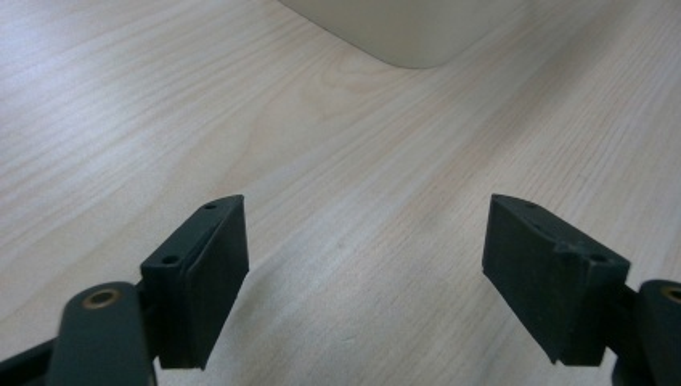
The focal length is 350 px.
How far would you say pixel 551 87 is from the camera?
17.5 cm

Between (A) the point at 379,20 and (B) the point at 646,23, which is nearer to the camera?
(A) the point at 379,20

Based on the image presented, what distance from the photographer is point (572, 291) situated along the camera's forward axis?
0.07 meters

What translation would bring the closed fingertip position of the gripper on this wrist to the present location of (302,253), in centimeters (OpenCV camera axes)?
(-2.3, 1.3, 0.8)

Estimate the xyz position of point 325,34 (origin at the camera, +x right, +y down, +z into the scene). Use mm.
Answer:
(-8, -87, 191)

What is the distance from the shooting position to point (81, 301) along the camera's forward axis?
0.201ft

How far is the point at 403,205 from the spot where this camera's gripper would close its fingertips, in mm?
25

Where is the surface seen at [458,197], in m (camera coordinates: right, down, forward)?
(0.046, 0.001, 0.137)

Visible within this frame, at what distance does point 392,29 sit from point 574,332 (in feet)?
0.47

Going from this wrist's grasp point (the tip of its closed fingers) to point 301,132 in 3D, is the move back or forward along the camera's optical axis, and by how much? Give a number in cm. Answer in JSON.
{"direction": "forward", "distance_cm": 3.8}

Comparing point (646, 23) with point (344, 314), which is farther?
point (646, 23)

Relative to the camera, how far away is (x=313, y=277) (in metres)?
0.12

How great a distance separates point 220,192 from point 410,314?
0.268ft

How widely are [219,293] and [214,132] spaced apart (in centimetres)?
8.9

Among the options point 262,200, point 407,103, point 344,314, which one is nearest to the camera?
point 344,314

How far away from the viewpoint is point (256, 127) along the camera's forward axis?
152 mm

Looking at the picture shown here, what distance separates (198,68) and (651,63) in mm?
240

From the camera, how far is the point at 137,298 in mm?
62

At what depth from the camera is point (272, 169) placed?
14.0 cm

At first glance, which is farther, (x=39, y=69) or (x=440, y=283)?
(x=39, y=69)

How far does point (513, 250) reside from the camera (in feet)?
0.28

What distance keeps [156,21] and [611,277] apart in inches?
8.96

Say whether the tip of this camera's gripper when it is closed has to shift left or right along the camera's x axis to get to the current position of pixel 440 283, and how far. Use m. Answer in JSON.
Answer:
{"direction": "right", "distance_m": 0.024}

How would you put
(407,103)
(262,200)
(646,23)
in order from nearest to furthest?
(262,200), (407,103), (646,23)

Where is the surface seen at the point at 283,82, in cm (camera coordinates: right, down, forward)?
(-2.8, -5.3, 16.8)

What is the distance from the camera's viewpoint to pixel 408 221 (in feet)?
0.43

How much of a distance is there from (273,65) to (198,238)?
12.6 cm
